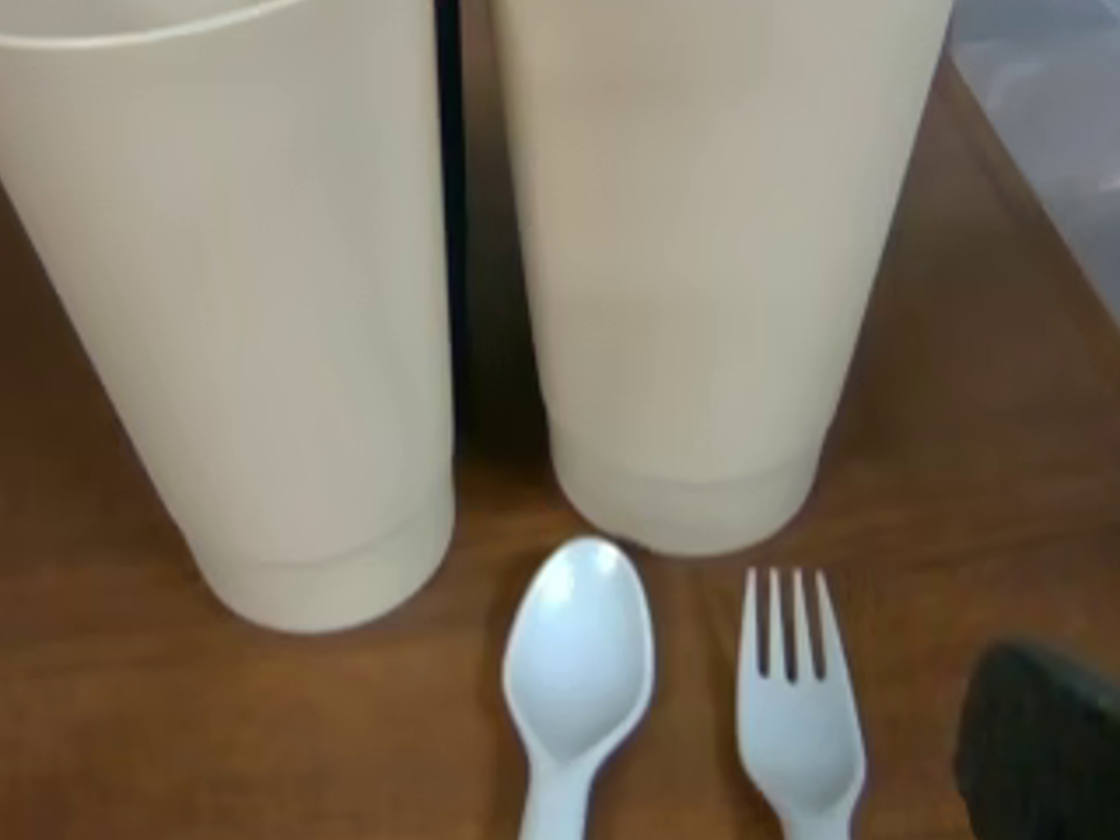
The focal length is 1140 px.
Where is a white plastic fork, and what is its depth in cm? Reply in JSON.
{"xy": [796, 705], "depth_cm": 24.5}
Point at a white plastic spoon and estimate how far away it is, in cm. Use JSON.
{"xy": [579, 652], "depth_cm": 25.7}
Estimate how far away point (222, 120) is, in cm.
17.3
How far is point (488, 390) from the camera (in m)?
0.336
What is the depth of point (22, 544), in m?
0.310
